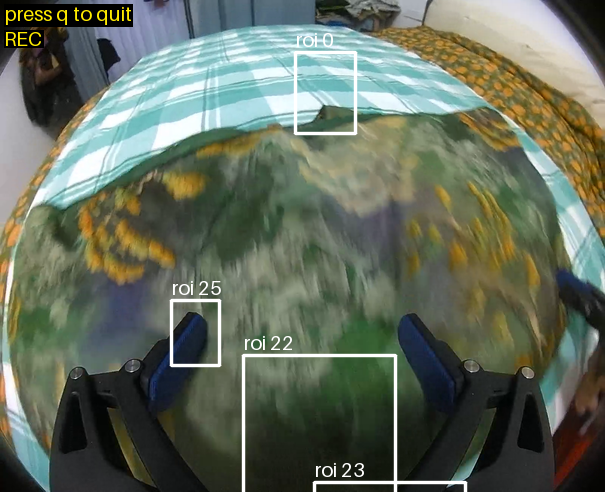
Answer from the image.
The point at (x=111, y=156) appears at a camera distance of 25 cm.
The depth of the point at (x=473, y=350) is 10 cm.
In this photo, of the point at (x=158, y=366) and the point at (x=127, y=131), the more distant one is the point at (x=127, y=131).
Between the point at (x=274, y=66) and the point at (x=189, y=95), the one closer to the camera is the point at (x=189, y=95).
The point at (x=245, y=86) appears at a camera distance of 34 cm.
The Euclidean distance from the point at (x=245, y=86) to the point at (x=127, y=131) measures 23 cm.
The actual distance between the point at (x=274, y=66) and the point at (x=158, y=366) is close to 57 cm.
